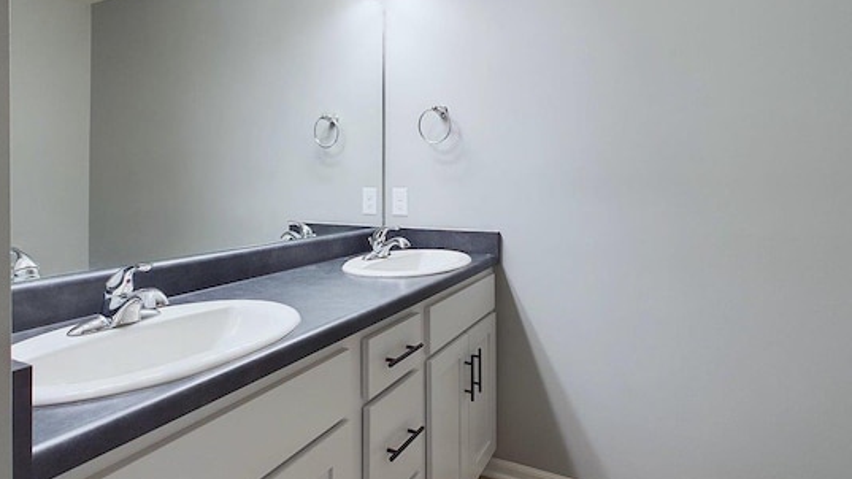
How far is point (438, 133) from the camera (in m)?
1.938
